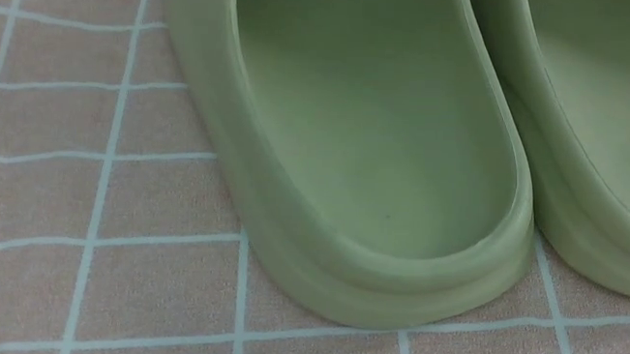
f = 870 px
> Let me know the depth of the spot at x=522, y=338.
10.0 inches
> Work out which of the spot at x=21, y=335 and the spot at x=221, y=140 is closer to the camera.
The spot at x=21, y=335
> Give me the depth of the spot at x=626, y=332.
10.0 inches
> How far away does the spot at x=64, y=282 sit from the point where this was shot?
10.8 inches
> depth from camera for the spot at x=302, y=134
12.0 inches
> What's the camera's distance to the spot at x=329, y=199?
11.1 inches
